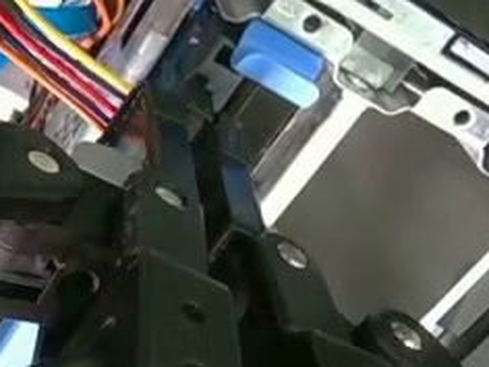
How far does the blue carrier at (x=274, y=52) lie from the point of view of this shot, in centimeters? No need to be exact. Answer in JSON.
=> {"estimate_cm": 15}
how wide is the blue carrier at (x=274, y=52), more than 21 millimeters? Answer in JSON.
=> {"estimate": false}
